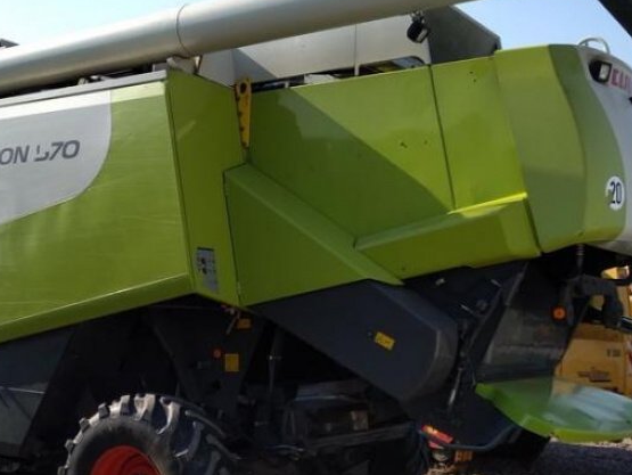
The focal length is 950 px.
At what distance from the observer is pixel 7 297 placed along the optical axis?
17.3ft

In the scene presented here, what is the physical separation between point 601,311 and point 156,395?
2585 millimetres

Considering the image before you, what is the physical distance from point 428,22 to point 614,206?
136 centimetres

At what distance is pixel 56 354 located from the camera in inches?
204

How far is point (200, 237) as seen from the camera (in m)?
4.76

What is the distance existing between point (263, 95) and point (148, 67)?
737 millimetres

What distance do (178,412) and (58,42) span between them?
2.37 m

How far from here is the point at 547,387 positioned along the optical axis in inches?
199

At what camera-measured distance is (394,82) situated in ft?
15.5

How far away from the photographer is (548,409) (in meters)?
4.68

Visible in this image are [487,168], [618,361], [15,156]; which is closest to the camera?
[487,168]

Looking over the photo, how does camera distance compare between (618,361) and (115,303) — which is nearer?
(115,303)

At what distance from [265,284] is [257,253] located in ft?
0.55

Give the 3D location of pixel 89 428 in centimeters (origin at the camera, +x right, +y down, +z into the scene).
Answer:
(-115, 97, 472)

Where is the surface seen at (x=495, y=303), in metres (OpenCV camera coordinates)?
(0.84, 0.31, 4.55)

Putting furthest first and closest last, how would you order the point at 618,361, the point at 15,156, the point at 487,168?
the point at 618,361
the point at 15,156
the point at 487,168

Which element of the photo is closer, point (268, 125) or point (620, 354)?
point (268, 125)

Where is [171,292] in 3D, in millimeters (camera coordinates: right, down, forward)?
(-726, 274, 4719)

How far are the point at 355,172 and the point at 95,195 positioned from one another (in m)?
1.39

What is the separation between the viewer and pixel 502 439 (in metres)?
4.84

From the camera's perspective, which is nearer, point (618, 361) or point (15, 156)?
point (15, 156)

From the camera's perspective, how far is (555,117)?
4443 millimetres

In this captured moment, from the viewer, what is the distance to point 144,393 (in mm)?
5299
